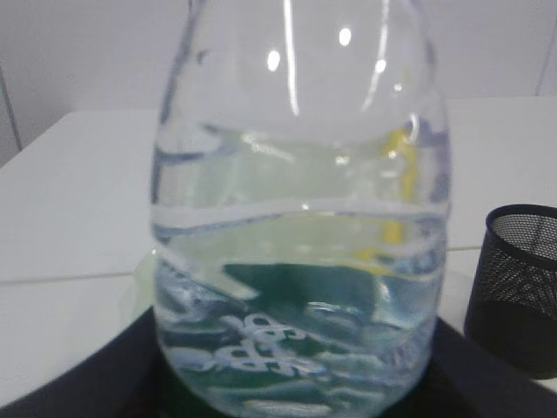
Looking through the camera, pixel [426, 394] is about 8.0cm away.
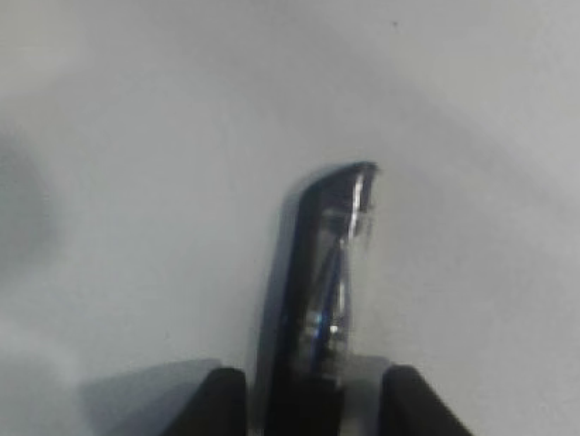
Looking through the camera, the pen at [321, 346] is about 11.6cm away.
